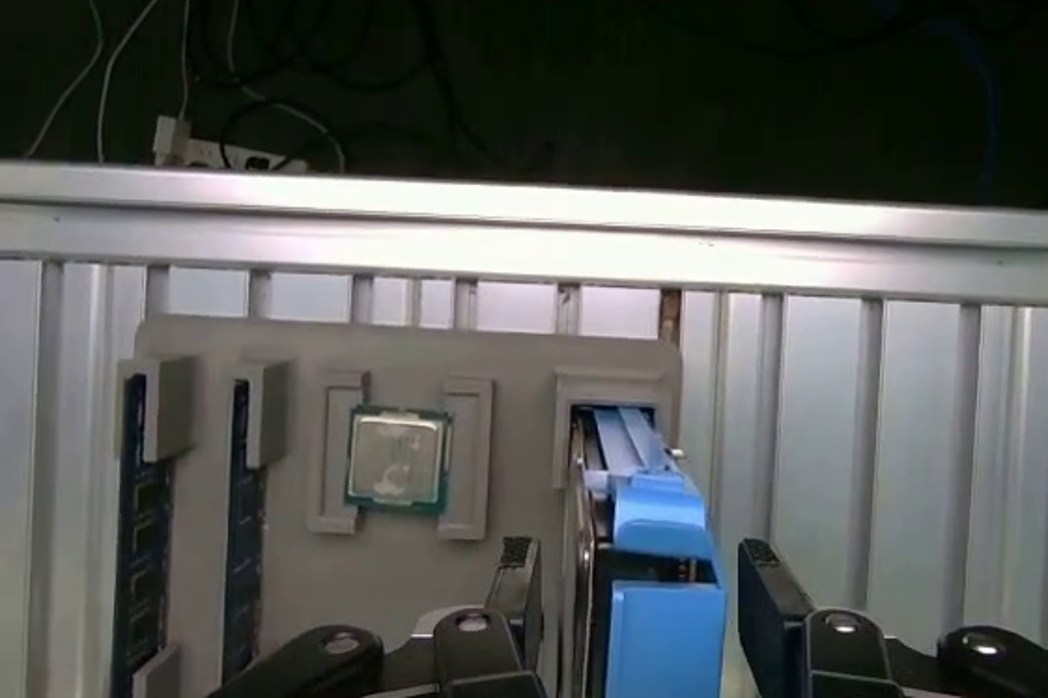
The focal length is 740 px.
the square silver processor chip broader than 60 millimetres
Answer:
No
